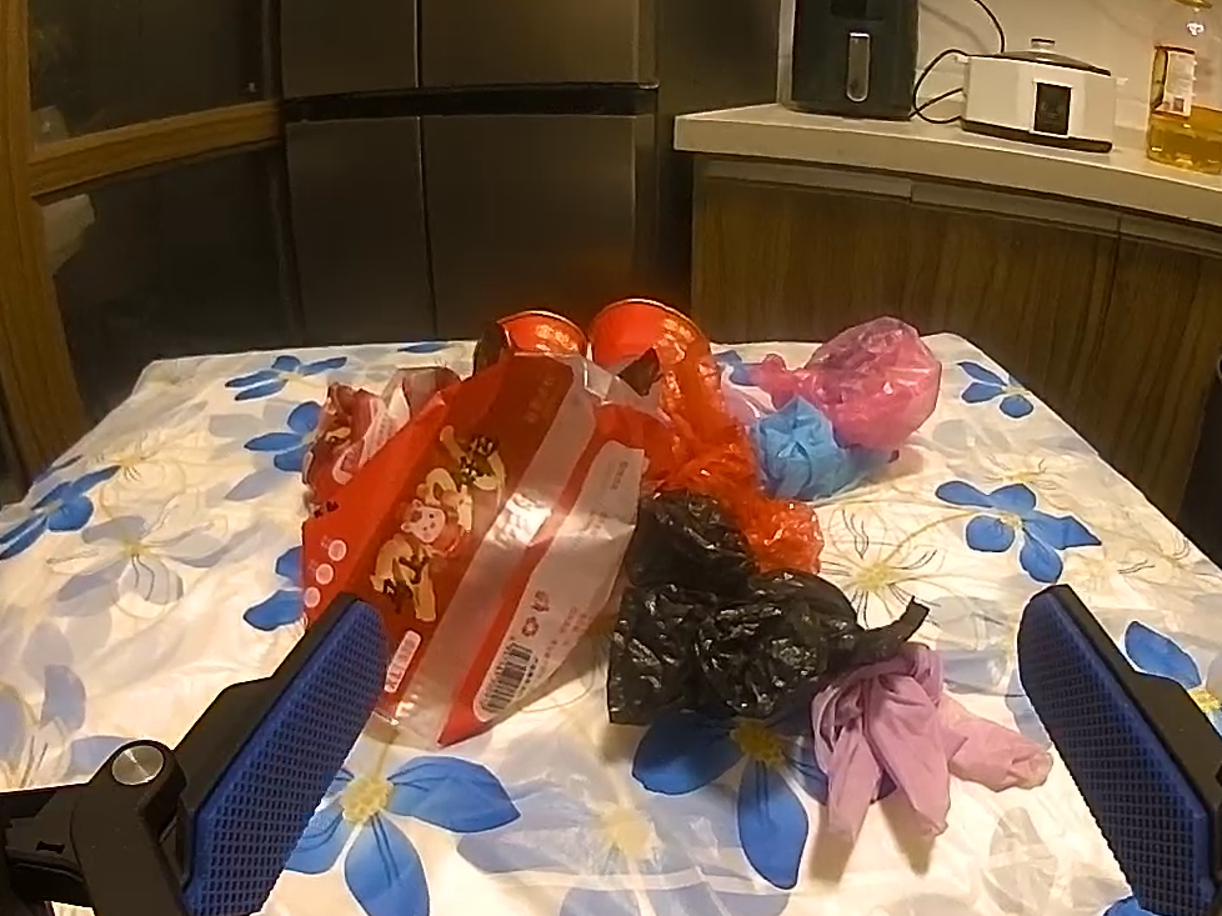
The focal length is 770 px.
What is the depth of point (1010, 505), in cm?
43.3
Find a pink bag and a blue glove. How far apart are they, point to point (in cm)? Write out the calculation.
Pink bag: at (885, 373), depth ≈ 44.7 cm
Blue glove: at (810, 448), depth ≈ 40.6 cm
Gap across the image ≈ 6.5 cm
Depth gap = 44.7 - 40.6 = 4.1 cm
Straight-line distance = sqrt(gap across the image^2 + depth gap^2) = sqrt(6.5^2 + 4.1^2) = 7.7 cm
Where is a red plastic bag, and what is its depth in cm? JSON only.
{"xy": [704, 423], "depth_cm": 36.5}
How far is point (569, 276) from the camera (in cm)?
107.6
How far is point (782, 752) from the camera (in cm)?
27.0
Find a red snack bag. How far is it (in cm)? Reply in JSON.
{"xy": [466, 547], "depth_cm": 27.0}
